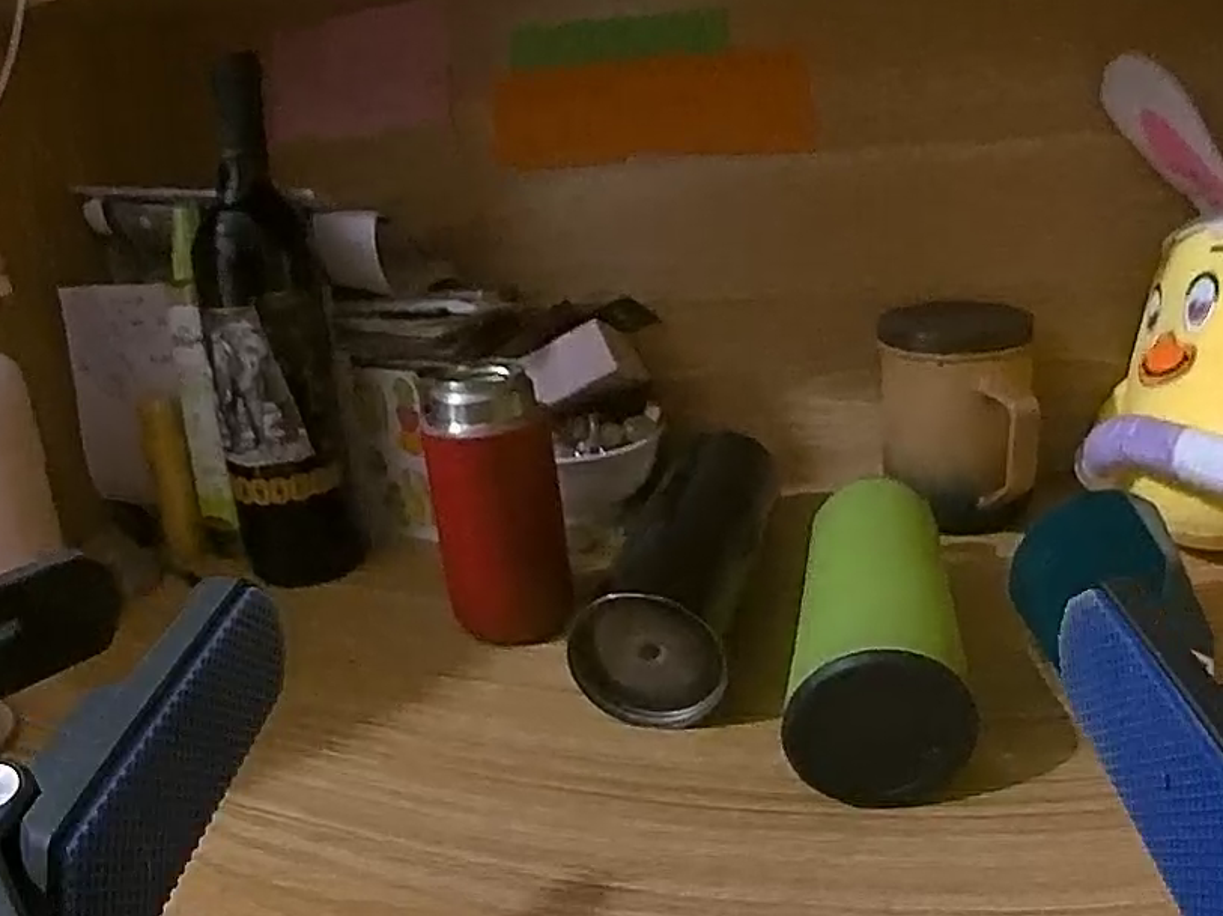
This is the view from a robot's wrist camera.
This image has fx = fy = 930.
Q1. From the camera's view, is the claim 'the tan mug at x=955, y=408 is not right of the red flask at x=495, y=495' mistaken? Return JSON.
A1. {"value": "yes"}

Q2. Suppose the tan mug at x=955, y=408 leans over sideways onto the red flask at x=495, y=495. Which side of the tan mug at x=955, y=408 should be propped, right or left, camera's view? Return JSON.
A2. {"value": "left"}

